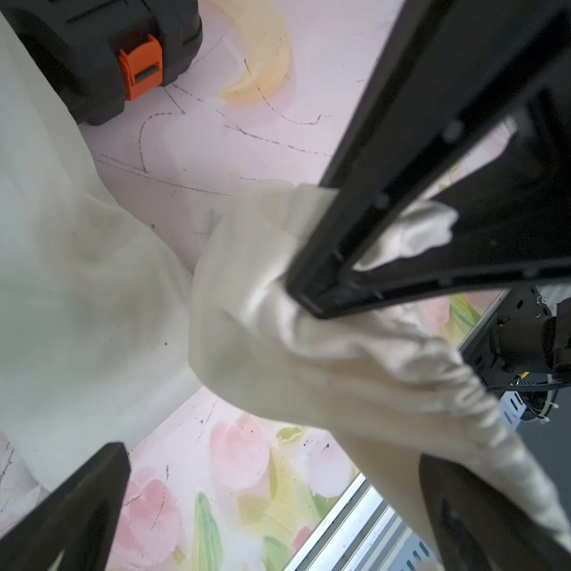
Robot: what's my move to the orange latch at pixel x=142, y=64 in my own frame, on all axes?
(A) right by 11 centimetres / up by 12 centimetres / forward by 25 centimetres (B) left by 11 centimetres / down by 12 centimetres / forward by 25 centimetres (C) left by 11 centimetres / up by 12 centimetres / forward by 25 centimetres (D) right by 11 centimetres / down by 12 centimetres / forward by 25 centimetres
Answer: C
how much to nudge the hand left or right for the cloth at pixel x=49, y=286
(A) right by 12 centimetres (B) left by 12 centimetres
Answer: B
Find the gripper-frame vertical offset from the pointing axis to the cloth at pixel x=49, y=286. [centimeters] A rough figure will do.
Answer: Up by 1 centimetre.
find the forward offset of the cloth at pixel x=49, y=286 from the fingertips along the approach axis
(A) 8 centimetres (B) 16 centimetres
Answer: A
